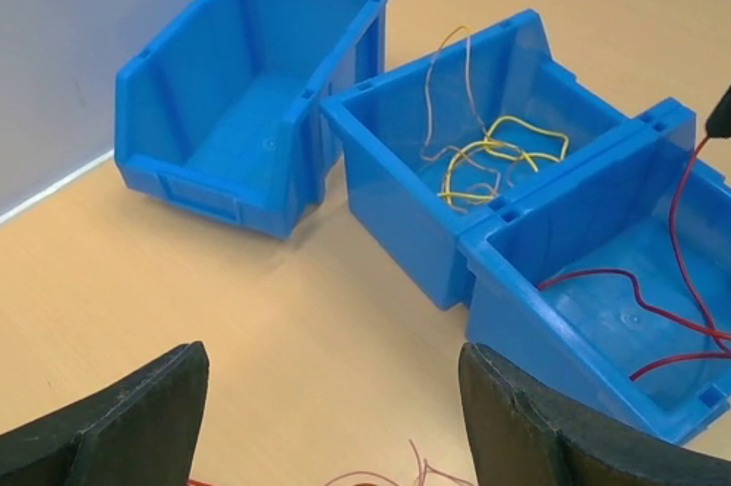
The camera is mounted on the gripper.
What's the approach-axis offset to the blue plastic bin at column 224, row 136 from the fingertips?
About 372 millimeters along the axis.
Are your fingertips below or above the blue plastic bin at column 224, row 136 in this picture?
The fingertips appear below the blue plastic bin at column 224, row 136 in the picture.
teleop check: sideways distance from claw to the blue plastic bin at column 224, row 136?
115 millimeters to the left, approximately.
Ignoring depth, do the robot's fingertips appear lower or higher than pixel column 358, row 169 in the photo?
The robot's fingertips are lower in the photo.
